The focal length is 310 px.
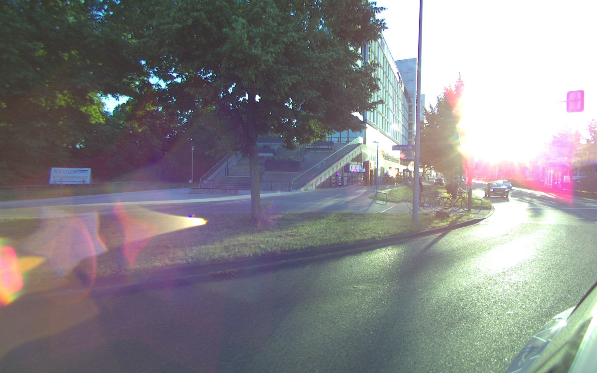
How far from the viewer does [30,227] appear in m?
9.19

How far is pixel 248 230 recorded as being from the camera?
9023 millimetres

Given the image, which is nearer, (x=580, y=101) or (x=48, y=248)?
(x=48, y=248)

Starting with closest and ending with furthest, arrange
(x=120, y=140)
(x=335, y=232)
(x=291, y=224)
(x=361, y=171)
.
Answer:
(x=335, y=232), (x=291, y=224), (x=120, y=140), (x=361, y=171)

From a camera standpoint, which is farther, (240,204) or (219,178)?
(219,178)

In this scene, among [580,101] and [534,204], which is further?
[534,204]

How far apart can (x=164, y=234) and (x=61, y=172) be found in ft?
86.0

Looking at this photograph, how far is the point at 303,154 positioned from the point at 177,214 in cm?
2974

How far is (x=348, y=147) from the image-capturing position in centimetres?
4424

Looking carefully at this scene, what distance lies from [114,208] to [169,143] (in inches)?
1595

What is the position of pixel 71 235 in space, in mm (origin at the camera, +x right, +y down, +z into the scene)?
(-6068, 1368, 8389)

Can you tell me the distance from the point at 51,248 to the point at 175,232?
114 inches

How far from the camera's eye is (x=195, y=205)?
15678 mm

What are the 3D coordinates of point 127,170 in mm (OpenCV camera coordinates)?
(-22376, -1601, 41340)

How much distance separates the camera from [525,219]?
12690 mm

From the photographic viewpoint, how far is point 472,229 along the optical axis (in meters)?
9.93

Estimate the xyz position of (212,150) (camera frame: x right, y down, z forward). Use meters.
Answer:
(-2.63, -1.01, 9.94)

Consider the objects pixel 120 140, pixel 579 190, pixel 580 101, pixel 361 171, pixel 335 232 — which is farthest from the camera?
pixel 361 171

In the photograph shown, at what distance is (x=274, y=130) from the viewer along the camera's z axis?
36.3 feet

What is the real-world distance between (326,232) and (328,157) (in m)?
31.8

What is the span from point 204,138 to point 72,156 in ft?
66.0

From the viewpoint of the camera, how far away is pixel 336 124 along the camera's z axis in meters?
11.5

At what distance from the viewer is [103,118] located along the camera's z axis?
409 inches
